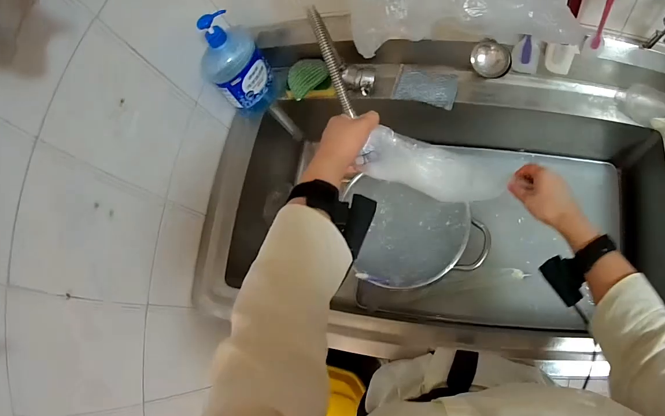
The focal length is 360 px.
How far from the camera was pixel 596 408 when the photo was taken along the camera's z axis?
18.4 cm

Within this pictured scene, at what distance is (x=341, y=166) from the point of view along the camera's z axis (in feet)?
1.363

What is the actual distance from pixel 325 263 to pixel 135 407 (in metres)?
0.535

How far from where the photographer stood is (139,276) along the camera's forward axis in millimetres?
578

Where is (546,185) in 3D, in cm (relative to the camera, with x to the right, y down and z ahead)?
(28.2, -3.1, 41.2)

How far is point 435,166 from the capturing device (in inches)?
19.68

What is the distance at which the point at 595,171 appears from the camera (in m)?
0.626

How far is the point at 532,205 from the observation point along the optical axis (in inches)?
16.35

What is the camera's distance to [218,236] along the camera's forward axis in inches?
27.80

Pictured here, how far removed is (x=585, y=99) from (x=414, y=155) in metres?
0.382

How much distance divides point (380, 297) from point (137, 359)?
515 millimetres

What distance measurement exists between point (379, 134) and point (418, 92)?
222 millimetres

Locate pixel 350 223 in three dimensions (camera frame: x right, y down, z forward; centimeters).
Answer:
(1.9, 1.6, 38.8)

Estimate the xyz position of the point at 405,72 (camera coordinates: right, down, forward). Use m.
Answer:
(0.137, -0.269, 0.656)

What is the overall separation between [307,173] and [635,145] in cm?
64.7

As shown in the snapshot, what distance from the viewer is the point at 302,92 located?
686 millimetres

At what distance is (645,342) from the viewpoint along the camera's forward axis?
23.1 centimetres
